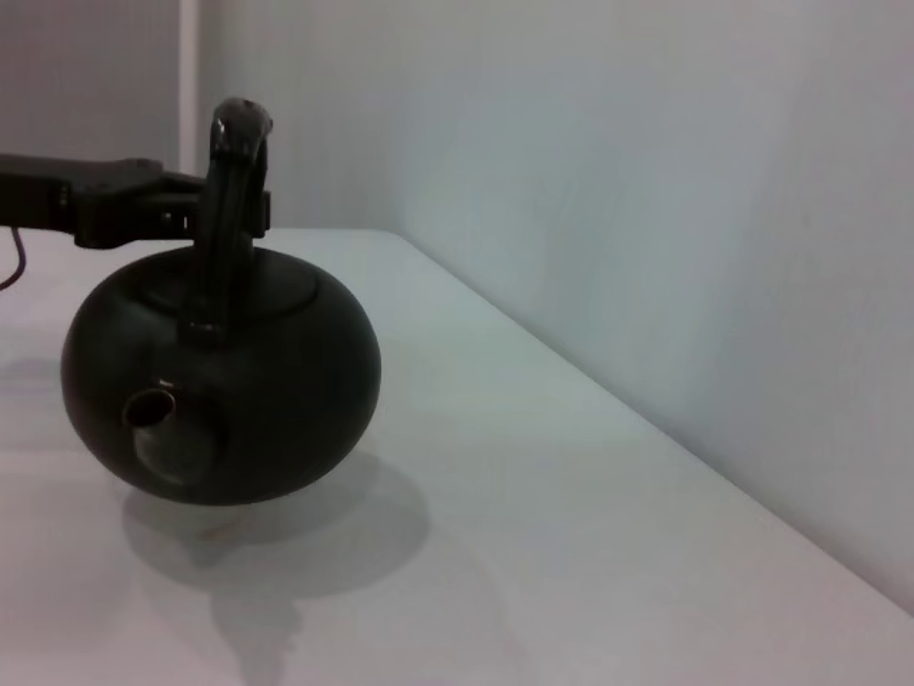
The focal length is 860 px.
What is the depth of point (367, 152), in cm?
89.1
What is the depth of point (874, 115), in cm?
41.8
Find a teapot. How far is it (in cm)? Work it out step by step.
Position in the image: (220, 363)
Edge pixels: (62, 353), (313, 266)
Span in the image = √((313 - 62)² + (353 - 266)²) = 266 px
Real span ≈ 10.0 cm
Distance = focal length · real span / span in the image = 860 · 10.0 / 266 = 32.3 cm
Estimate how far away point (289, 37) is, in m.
1.032
